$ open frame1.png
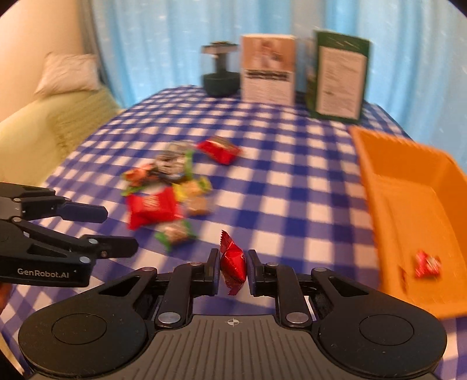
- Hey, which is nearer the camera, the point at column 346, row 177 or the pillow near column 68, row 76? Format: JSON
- {"answer": "point at column 346, row 177"}
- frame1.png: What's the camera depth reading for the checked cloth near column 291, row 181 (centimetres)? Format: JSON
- {"answer_cm": 28.9}
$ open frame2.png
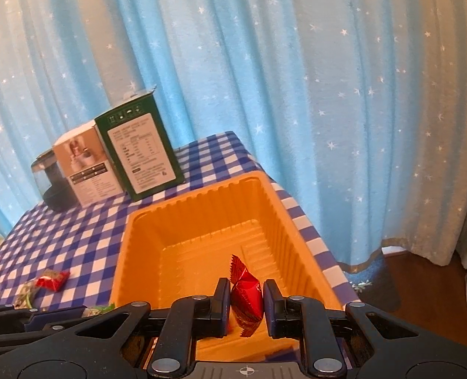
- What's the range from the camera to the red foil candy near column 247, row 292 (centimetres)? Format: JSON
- {"answer_cm": 12.9}
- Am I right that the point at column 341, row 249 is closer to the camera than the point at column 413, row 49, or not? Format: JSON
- {"answer": false}
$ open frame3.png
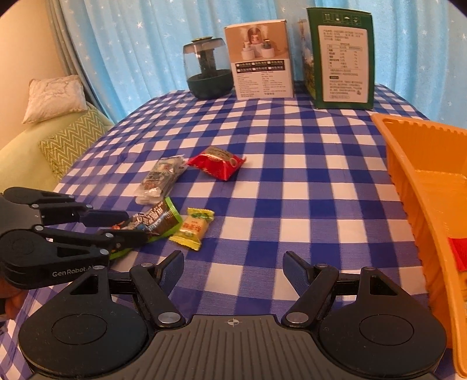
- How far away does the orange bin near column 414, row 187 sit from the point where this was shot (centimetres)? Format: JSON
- {"answer_cm": 12.3}
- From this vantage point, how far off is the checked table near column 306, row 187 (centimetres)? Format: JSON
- {"answer_cm": 23.2}
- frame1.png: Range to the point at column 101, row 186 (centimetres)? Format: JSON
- {"answer_cm": 31.0}
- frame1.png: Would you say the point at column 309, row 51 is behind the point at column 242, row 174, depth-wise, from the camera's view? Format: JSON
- {"answer": true}
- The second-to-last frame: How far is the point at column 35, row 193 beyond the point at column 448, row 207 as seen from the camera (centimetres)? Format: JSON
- {"answer_cm": 15.9}
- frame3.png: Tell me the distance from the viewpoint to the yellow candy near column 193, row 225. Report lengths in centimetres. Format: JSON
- {"answer_cm": 21.0}
